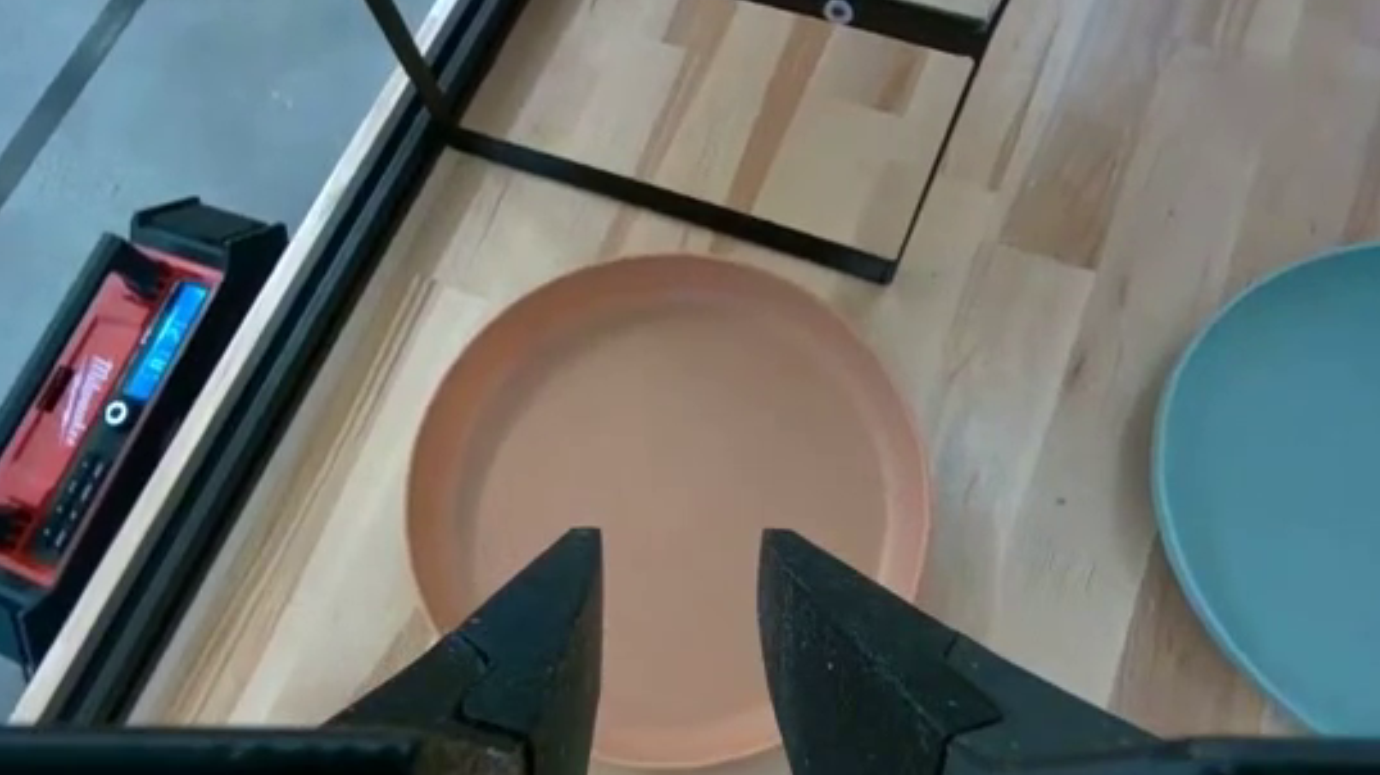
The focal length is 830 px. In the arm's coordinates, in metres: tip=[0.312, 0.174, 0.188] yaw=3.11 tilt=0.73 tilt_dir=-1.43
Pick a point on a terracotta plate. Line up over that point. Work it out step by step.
Terracotta plate: at (670, 411)
Spot straight below the gripper: (733, 673)
Error right in the picture ≈ -0.020 m
Error up in the picture ≈ 0.097 m
Picture right, in the arm's axes = (cos(yaw), sin(yaw)) = (cos(3.11), sin(3.11)) = (-1.000, 0.032)
Picture up, in the arm's axes = (-sin(yaw), cos(yaw)) = (-0.032, -1.000)
Move = error right * picture right + error up * picture up = -0.020 * (-1.000, 0.032) + 0.097 * (-0.032, -1.000) = (0.017, -0.098) m
Target = tip + move = (0.312, 0.174) + (0.017, -0.098) = (0.329, 0.076) m
Length of the move = sqrt(0.017^2 + (-0.098)^2) = 0.099 m
Already lined up (within 0.02 m)? 0.099 >= 0.02, so no
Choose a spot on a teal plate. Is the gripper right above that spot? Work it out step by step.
Teal plate: at (1291, 450)
Spot straight below the gripper: (733, 673)
Error right in the picture ≈ 0.198 m
Error up in the picture ≈ 0.072 m
Picture right, in the arm's axes = (cos(yaw), sin(yaw)) = (cos(3.11), sin(3.11)) = (-1.000, 0.032)
Picture up, in the arm's axes = (-sin(yaw), cos(yaw)) = (-0.032, -1.000)
Move = error right * picture right + error up * picture up = 0.198 * (-1.000, 0.032) + 0.072 * (-0.032, -1.000) = (-0.200, -0.066) m
Target = tip + move = (0.312, 0.174) + (-0.200, -0.066) = (0.112, 0.108) m
Length of the move = sqrt((-0.200)^2 + (-0.066)^2) = 0.211 m
Lined up (within 0.02 m)? 0.211 >= 0.02, so no
